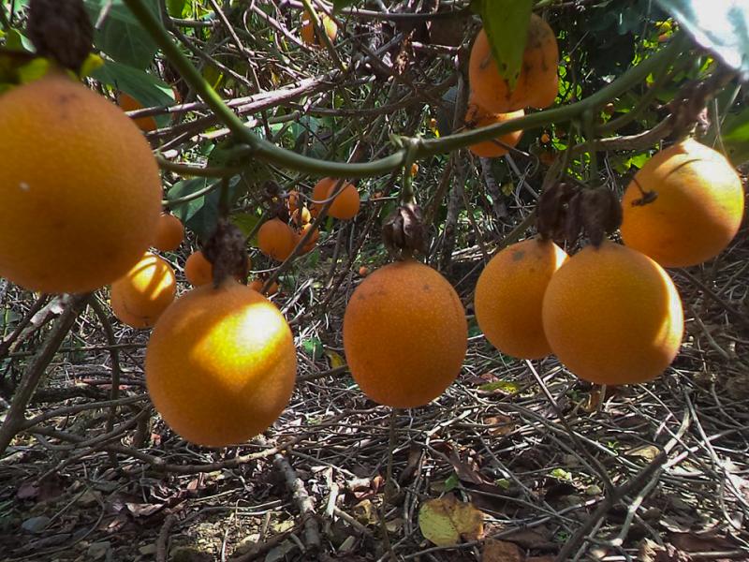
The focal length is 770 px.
Input: With the gripper opened to 2 cm, will the orange fruit at pixel [220, 365] fit between the fingers?
Output: no
Input: Please report the distance between the lens and the green leaf at pixel [137, 86].
Output: 39.9 cm
Input: What's the minimum gripper opening that fits around the wilted yellow leaf at pixel [449, 521]?
Output: 4.4 cm
Input: Which of these two is further from the camera: the wilted yellow leaf at pixel [449, 521], the orange fruit at pixel [220, 365]?
Output: the wilted yellow leaf
